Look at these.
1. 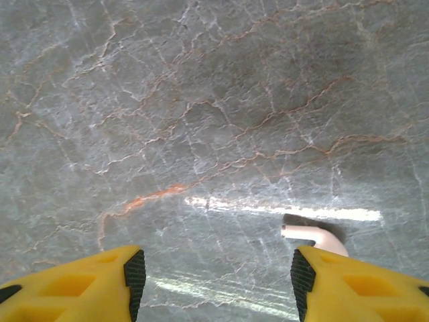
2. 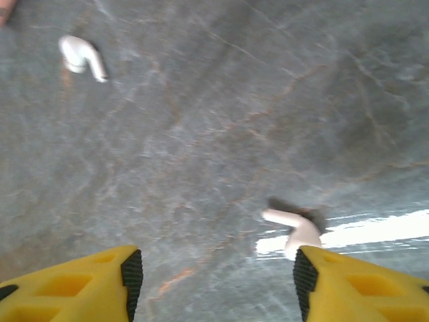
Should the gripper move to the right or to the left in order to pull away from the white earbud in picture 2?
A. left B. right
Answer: B
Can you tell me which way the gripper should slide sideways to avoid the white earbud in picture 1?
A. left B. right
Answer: A
